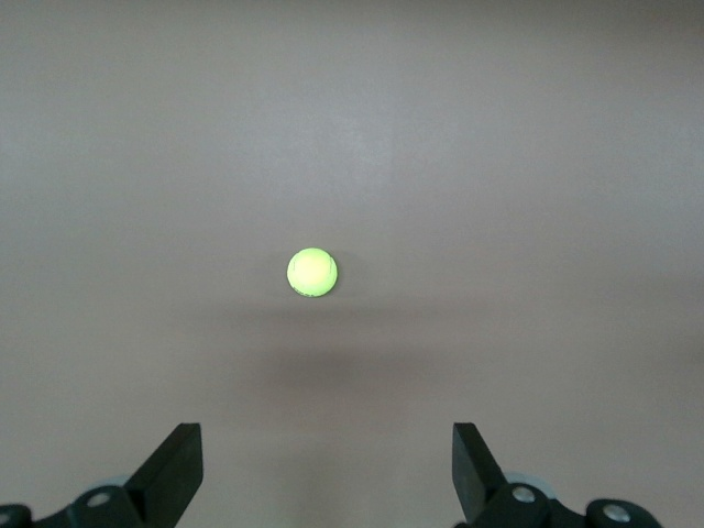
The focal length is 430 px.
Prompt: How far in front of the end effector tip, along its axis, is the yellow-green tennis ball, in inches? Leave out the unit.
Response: 15.7

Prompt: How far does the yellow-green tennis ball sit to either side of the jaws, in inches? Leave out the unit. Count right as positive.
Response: -1.9

